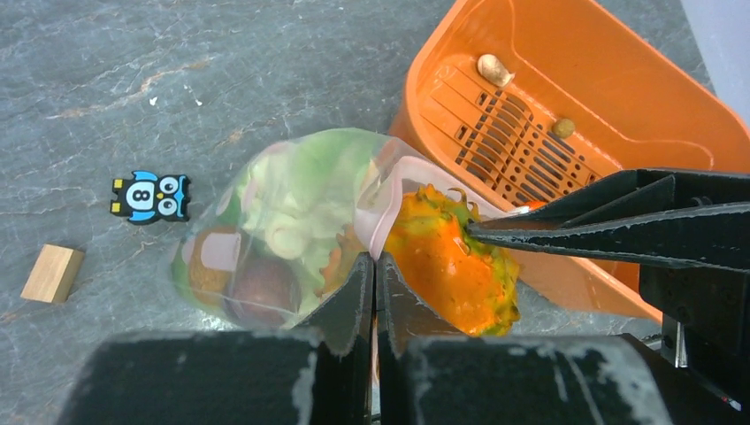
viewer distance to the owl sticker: 386 mm
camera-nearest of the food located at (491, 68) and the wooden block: the wooden block
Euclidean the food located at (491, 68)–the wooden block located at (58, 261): 529 mm
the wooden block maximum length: 50 mm
